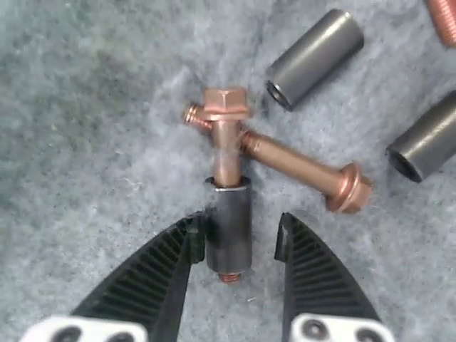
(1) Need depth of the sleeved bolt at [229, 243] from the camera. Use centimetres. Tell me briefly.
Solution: Depth: 12.3 centimeters.
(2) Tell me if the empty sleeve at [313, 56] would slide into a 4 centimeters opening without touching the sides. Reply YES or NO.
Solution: YES
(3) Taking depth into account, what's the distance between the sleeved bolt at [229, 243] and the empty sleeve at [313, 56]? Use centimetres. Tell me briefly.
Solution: roughly 7.6 centimeters
